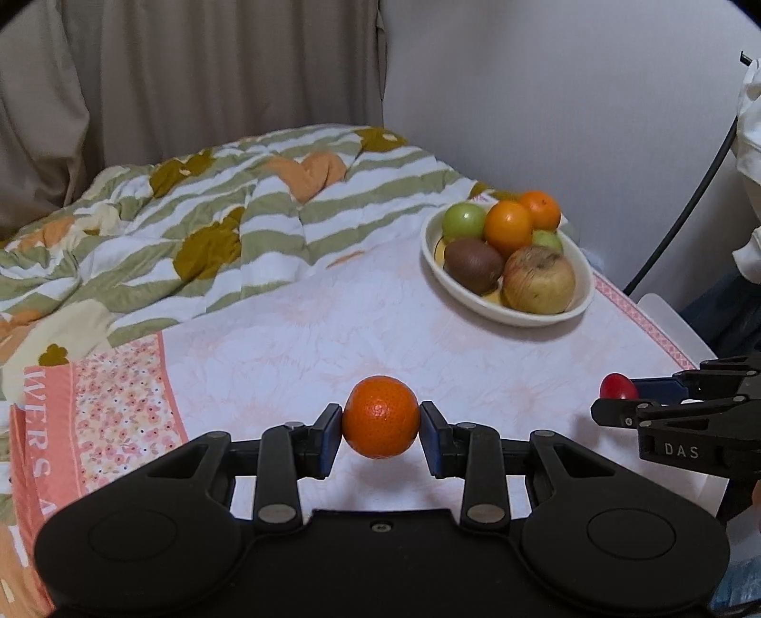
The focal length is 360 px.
Q1. Would the robot find the orange seen at [381, 415] too wide for its fingers, which open to 6cm? Format: JSON
A1. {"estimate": false}

Q2. With the camera as the reference point, is the cloth seen at [255, 365] closer or farther than the orange seen at [381, 415]? Format: JSON
A2. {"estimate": "farther"}

Q3. quick depth q: does the orange seen at [381, 415] need to go farther from the cam or closer to the cam to get to the bowl seen at [487, 305]? Format: JSON
A3. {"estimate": "farther"}

Q4. The bowl seen at [487, 305] won't move. To reach it, does the orange seen at [381, 415] go up or down in the image? Format: JSON
A4. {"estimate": "up"}

Q5. Where is the cloth seen at [255, 365] relative to the orange seen at [381, 415] in the image, left or right? Format: JSON
A5. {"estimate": "left"}

Q6. Direction check: does moving the cloth seen at [255, 365] to the bowl seen at [487, 305] mean going left or right in the image? Format: JSON
A6. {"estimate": "right"}

